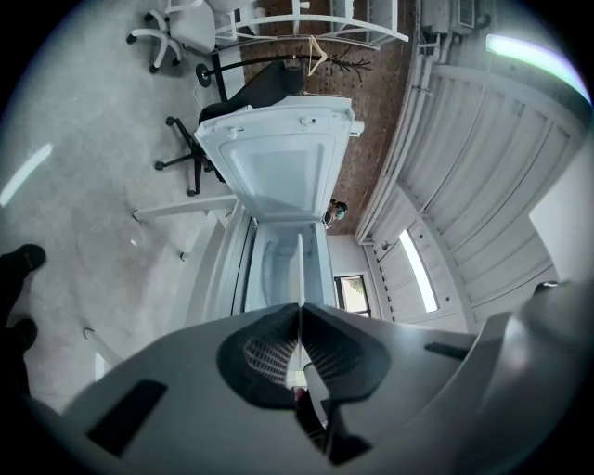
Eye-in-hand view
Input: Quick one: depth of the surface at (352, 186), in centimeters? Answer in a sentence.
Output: Measured from the camera, the surface at (352, 186) is 235.3 cm away.
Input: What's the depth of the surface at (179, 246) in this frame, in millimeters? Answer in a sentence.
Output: The surface at (179, 246) has a depth from the camera of 853 mm.
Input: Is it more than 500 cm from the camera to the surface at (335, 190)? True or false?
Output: false
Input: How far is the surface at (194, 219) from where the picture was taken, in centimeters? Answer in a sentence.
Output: Relative to the camera, the surface at (194, 219) sits at a depth of 103.3 cm.
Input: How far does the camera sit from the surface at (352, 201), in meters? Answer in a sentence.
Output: The distance from the camera to the surface at (352, 201) is 2.638 m.
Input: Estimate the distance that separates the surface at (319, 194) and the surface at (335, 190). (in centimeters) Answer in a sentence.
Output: A string stretched from the surface at (319, 194) to the surface at (335, 190) would measure 229.6 cm.
